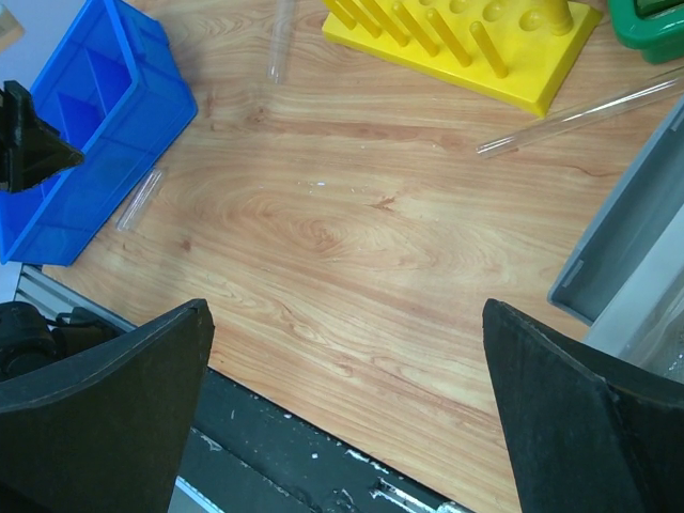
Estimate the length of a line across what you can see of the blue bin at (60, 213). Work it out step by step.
Real size ≈ 36.8 cm
Opposite edges: (11, 260), (161, 26)
Size in the image = √((161 − 11)² + (260 − 26)²) = 278 px
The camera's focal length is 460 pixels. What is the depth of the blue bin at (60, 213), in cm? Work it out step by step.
Depth = focal length × real size / size in the image = 460 × 36.8 / 278 = 60.9 cm
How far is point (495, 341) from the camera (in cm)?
13.3
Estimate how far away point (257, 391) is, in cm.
44.6
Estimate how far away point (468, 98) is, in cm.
36.4
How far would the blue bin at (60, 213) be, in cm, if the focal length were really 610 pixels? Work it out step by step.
Depth = focal length × real size / size in the image = 610 × 36.8 / 278 = 80.7 cm
